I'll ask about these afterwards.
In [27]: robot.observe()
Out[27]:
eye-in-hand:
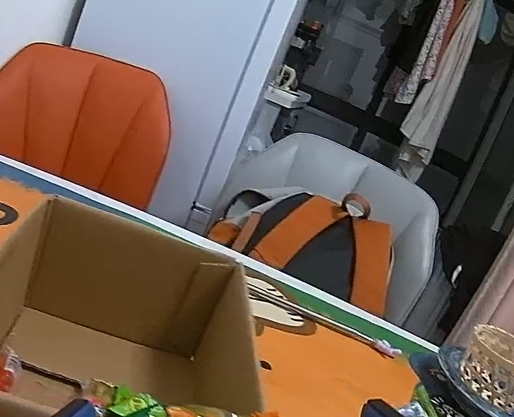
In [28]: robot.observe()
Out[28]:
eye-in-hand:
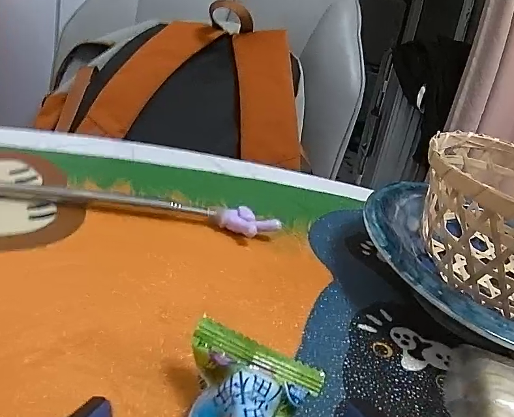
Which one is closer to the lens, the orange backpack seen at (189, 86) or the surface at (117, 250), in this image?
Pretty sure it's the surface at (117, 250).

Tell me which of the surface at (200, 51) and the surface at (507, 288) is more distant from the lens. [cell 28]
The surface at (200, 51) is deeper.

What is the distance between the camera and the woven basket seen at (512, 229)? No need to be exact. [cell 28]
The depth is 194 mm.

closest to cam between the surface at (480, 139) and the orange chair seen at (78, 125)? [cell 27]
the orange chair seen at (78, 125)

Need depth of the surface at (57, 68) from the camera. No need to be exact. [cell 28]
658 mm, roughly.

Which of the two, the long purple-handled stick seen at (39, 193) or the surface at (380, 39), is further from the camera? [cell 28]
The surface at (380, 39) is further away.

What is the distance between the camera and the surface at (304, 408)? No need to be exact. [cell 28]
170 mm, roughly.

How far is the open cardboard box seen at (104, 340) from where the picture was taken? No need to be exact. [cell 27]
Around 347 mm.

